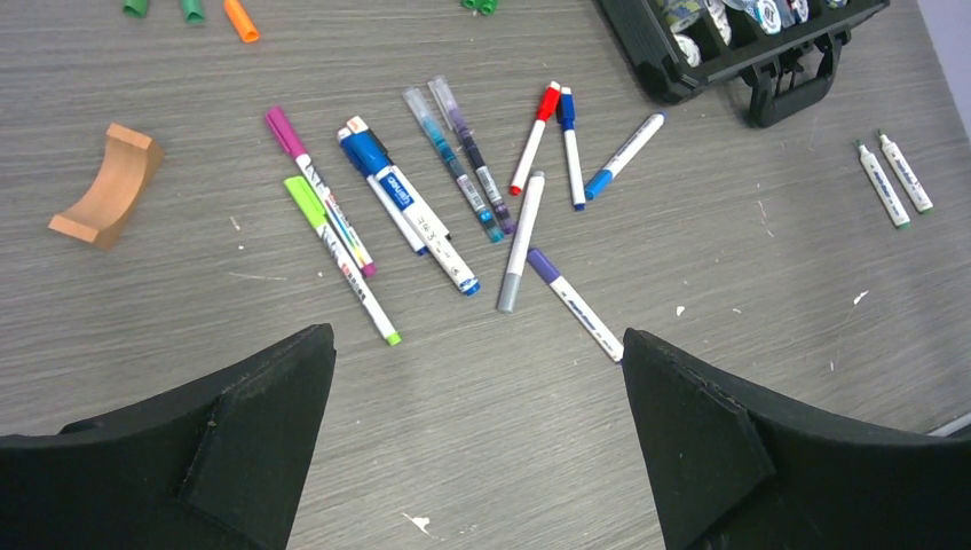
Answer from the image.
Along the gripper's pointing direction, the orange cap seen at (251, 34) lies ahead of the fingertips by 29.1 cm.
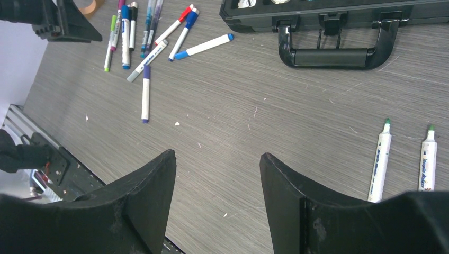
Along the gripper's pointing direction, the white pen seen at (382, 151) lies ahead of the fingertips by 7.3 cm.
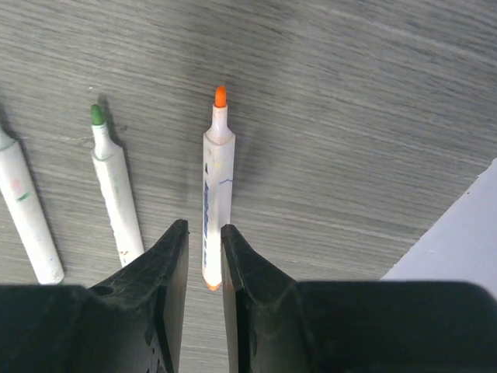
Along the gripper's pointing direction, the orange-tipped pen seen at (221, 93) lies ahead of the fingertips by 2.3 cm.
